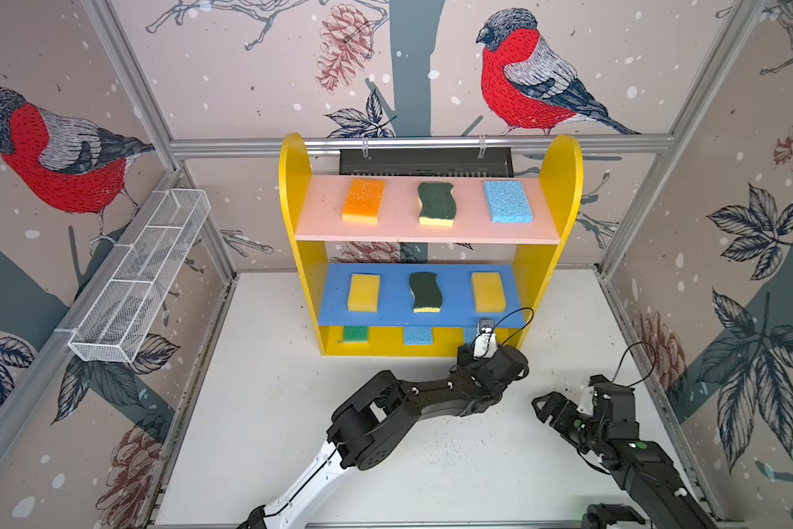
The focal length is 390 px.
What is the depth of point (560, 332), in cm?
108.3
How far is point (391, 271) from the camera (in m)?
1.029
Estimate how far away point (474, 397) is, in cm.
71.2
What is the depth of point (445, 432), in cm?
90.2
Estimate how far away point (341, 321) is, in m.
0.931
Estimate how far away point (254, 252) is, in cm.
122.5
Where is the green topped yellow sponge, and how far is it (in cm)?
(353, 334), 105.1 cm
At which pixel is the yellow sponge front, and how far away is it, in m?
(490, 297), 0.943 m
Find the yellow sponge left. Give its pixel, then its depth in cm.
(363, 297), 94.5 cm
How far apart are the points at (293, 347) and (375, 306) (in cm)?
28.1
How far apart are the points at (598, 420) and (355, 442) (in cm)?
42.5
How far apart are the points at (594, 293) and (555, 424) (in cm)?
57.7
